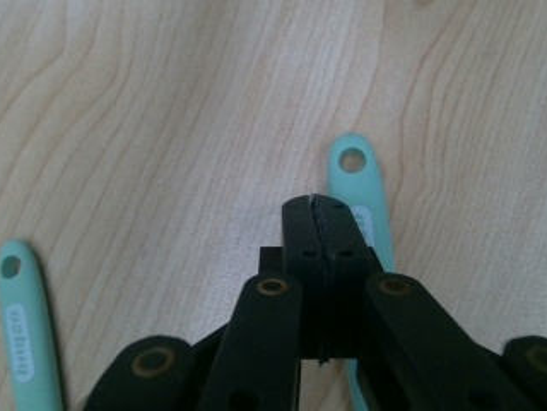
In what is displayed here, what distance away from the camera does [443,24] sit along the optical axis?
0.381 ft

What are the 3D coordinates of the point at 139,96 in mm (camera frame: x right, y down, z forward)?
(-46, -38, 127)

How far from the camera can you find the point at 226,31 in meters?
0.126

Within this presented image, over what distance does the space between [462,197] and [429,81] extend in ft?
0.123

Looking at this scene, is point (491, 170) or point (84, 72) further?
point (84, 72)

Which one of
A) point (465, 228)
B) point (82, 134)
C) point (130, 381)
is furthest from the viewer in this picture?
point (82, 134)

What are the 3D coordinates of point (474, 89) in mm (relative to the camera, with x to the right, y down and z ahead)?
(61, -35, 113)

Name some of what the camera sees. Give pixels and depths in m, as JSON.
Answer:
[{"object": "mint-green handle", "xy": [363, 201], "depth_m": 0.093}]

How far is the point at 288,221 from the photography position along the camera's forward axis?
88mm

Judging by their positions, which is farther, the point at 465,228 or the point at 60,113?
the point at 60,113

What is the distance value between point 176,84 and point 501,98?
0.103 m

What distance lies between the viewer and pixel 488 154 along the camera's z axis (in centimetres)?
11.0

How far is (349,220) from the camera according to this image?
0.282 feet

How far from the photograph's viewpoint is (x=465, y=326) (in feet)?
0.346

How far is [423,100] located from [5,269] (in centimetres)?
14.6

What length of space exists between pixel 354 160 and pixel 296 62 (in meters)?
0.038

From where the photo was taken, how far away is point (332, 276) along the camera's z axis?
0.075m

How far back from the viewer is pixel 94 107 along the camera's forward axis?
0.424 feet
